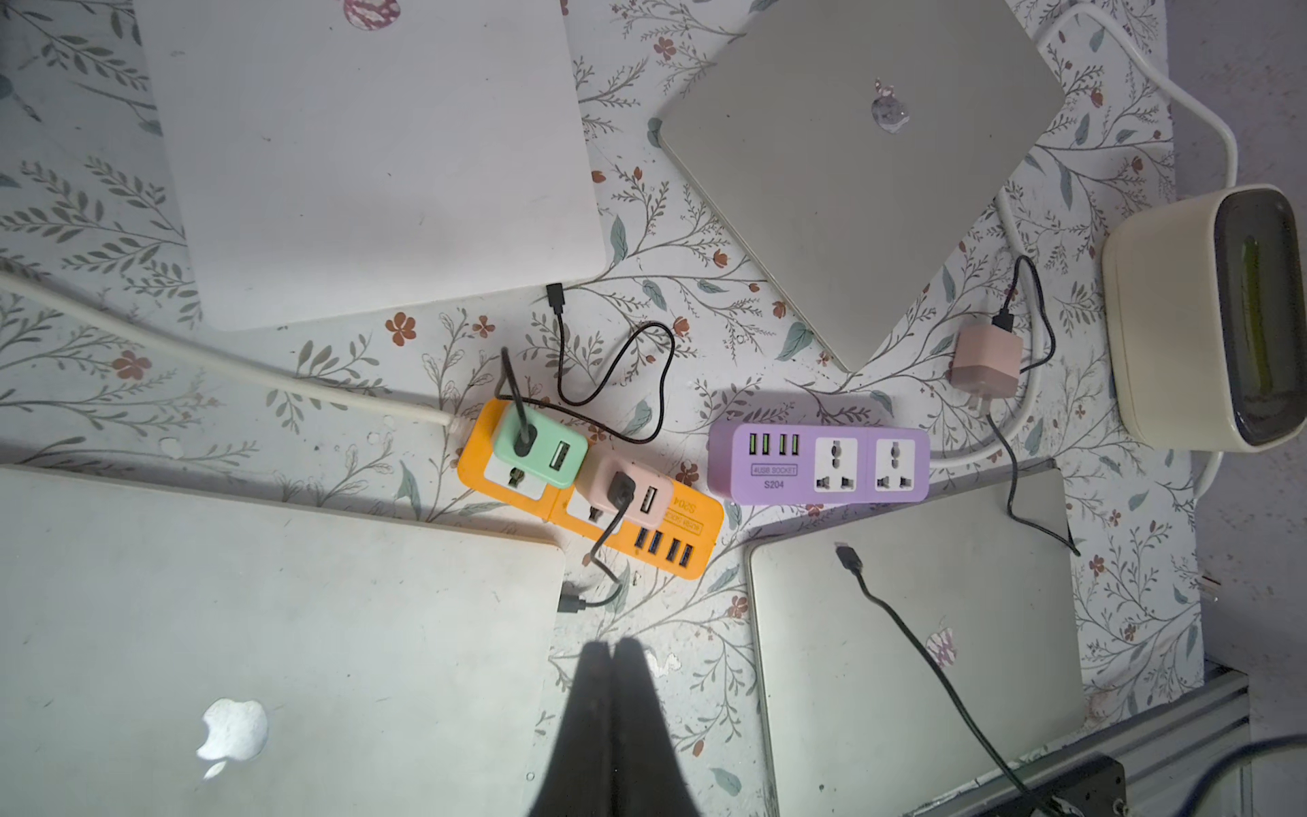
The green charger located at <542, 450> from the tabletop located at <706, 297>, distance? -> The distance of the green charger located at <542, 450> from the tabletop is about 0.157 metres.
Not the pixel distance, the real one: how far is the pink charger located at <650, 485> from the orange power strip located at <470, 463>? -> The distance of the pink charger located at <650, 485> from the orange power strip is about 0.095 metres.
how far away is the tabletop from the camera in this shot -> The camera's distance to the tabletop comes out to 0.302 metres.
